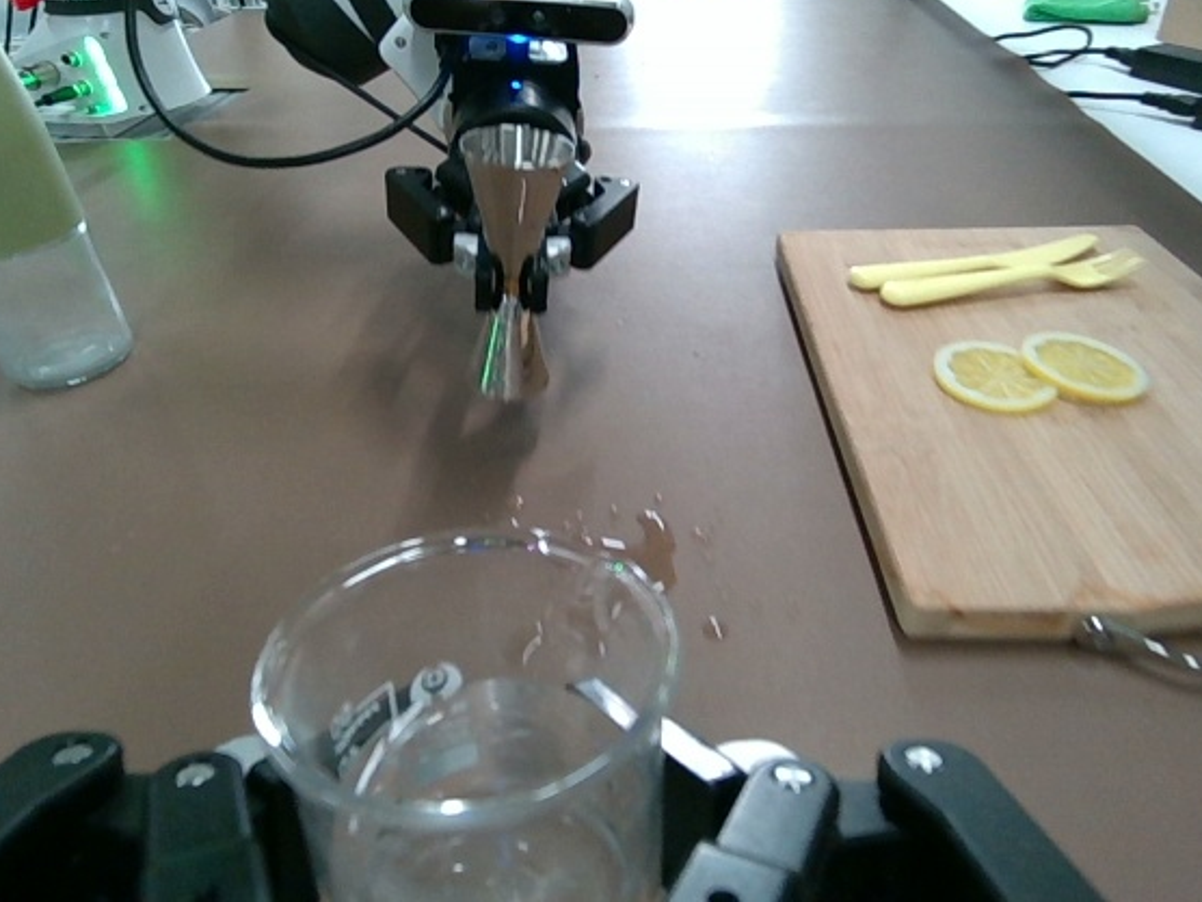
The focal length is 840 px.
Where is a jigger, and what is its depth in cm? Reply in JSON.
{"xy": [515, 161], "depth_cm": 33.2}
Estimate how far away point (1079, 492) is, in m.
0.345
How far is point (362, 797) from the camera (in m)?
0.108
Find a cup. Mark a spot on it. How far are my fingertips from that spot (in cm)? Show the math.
Where the fingertips would meet: pixel (525, 691), depth ≈ 16.4 cm
Cup: pixel (442, 745), depth ≈ 14.2 cm
Forward = object depth − fingertip depth = 14.2 − 16.4 = -2.2 cm
Right of the fingertips ≈ -1.3 cm
Down from the fingertips ≈ 0.1 cm
Total distance = √(forward² + right² + down²) = √((-2.2)² + (-1.3)² + 0.1²) = 2.6 cm
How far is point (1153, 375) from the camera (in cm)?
41.2
